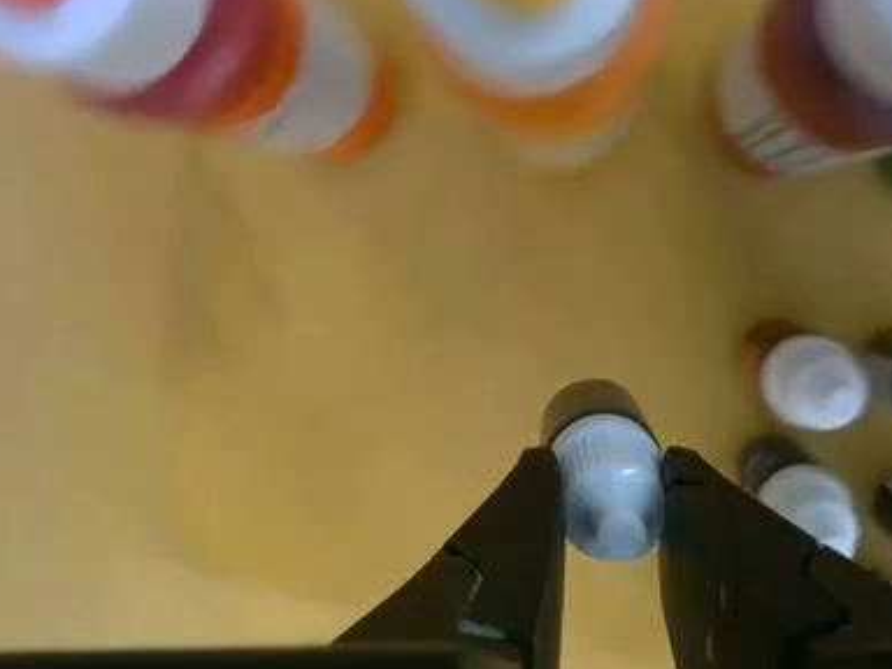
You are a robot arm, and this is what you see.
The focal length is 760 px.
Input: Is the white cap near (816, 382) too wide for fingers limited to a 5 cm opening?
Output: No.
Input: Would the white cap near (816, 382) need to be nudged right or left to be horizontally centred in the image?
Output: Left.
